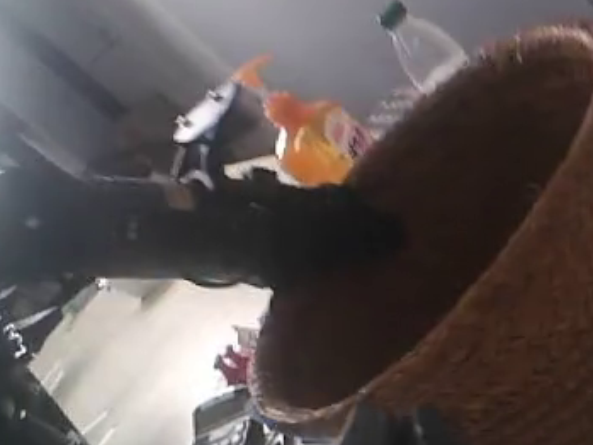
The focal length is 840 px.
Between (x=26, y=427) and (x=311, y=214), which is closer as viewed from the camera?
(x=311, y=214)

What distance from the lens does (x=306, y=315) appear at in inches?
21.81

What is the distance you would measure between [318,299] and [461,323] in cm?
25.2

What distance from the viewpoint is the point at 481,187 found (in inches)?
23.15

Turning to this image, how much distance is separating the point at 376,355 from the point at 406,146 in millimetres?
147

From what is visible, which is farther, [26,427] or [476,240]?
[26,427]

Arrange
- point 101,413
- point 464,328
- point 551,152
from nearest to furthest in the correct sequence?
point 464,328, point 551,152, point 101,413

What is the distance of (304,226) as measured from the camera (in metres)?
0.537

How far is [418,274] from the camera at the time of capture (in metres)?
0.607

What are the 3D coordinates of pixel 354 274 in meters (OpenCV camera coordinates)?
(0.040, 0.036, 0.582)

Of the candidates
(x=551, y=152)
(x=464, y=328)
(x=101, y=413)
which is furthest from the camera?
(x=101, y=413)

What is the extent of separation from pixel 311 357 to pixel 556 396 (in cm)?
22.2

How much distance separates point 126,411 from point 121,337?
35.5 centimetres

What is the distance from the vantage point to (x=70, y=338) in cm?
201.9

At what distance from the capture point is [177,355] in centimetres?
134.5

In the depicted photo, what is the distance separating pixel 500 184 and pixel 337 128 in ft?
1.413

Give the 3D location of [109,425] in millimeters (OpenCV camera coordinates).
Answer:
(-295, 324, 1365)

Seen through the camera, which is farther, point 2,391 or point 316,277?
point 2,391

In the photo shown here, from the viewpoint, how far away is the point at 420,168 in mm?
589

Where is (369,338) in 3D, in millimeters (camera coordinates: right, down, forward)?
(51, 81, 577)

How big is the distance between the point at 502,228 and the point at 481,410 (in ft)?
0.920

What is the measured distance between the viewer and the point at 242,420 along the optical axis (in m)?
0.990

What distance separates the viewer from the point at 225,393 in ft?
3.544
